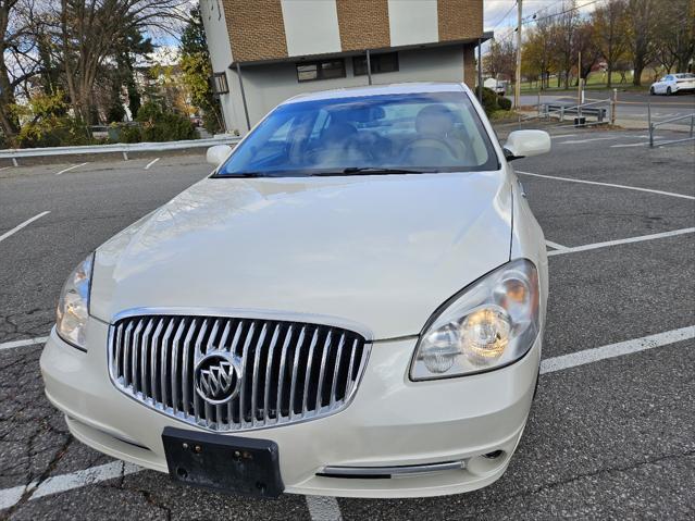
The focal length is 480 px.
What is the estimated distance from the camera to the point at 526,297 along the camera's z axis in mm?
1613

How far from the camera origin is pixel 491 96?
86.8ft

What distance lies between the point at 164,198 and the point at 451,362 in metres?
7.44

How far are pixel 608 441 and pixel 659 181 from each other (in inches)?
257

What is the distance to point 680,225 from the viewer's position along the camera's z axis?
4973mm

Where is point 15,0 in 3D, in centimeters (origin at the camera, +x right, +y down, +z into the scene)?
(-1435, -1124, 2067)

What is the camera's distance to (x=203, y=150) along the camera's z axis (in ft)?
52.9

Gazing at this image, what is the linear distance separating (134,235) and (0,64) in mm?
25057

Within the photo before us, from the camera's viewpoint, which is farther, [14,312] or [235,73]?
[235,73]

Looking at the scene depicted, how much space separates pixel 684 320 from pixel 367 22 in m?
19.1

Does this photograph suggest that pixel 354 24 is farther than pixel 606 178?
Yes

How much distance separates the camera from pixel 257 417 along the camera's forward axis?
147 centimetres

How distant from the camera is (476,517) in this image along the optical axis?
1.76 metres

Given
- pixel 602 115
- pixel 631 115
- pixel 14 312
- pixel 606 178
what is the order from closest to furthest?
pixel 14 312 → pixel 606 178 → pixel 602 115 → pixel 631 115

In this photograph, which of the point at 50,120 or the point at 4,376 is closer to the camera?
the point at 4,376

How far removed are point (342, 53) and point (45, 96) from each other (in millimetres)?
12865

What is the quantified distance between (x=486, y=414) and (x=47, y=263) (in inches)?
193

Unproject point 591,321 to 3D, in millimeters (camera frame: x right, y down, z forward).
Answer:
(1601, 400, 3147)

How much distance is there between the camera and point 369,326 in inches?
57.3

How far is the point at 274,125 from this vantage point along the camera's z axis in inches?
132

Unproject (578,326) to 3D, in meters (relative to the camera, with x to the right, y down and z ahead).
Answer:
(1.49, 0.43, 3.09)

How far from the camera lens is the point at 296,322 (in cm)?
147

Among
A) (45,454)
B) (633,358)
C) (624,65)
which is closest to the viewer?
(45,454)
